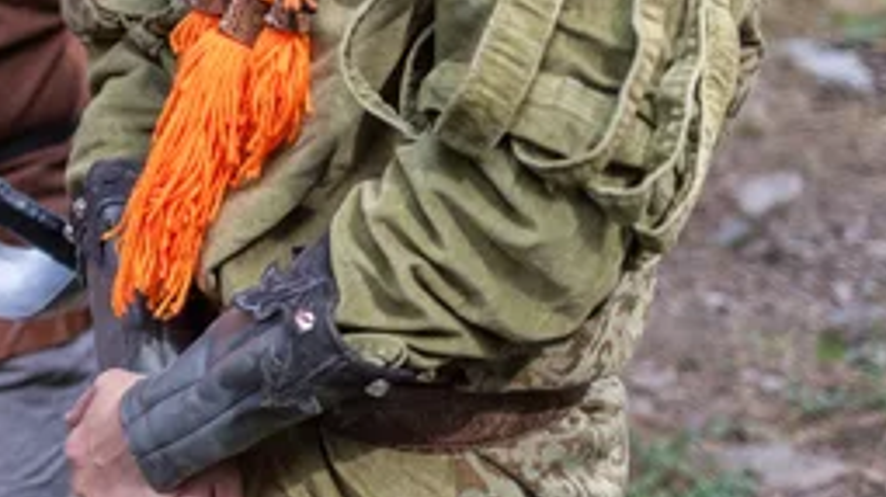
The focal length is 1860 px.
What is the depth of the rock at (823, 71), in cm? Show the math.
Edge pixels: (784, 56), (874, 76)
True span ≈ 32.6 cm
Span in the image = sqrt((874 - 784)^2 + (76 - 56)^2) = 92 px
Depth = focal length * true span / span in the image = 1860 * 32.6 / 92 = 659.1 cm
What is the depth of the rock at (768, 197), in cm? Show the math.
Edge pixels: (735, 207), (803, 180)
True span ≈ 22.5 cm
Span in the image = sqrt((803 - 735)^2 + (207 - 180)^2) = 73 px
Depth = focal length * true span / span in the image = 1860 * 22.5 / 73 = 573.3 cm
